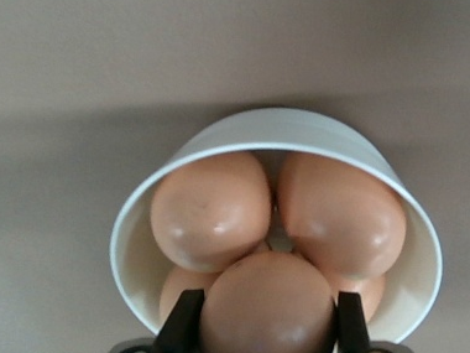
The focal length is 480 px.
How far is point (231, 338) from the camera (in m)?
0.13
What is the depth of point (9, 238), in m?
0.23
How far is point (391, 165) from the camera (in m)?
0.21
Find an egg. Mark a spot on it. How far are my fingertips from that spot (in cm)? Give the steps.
Where the fingertips would meet: pixel (273, 318), depth: about 16.4 cm
Egg: pixel (266, 326), depth: about 13.1 cm
Forward = object depth - fingertip depth = 13.1 - 16.4 = -3.3 cm
Right of the fingertips: about 0.0 cm
Down from the fingertips: about -1.0 cm
Straight-line distance = sqrt(forward^2 + right^2 + down^2) = sqrt((-3.3)^2 + 0.0^2 + (-1.0)^2) = 3.4 cm
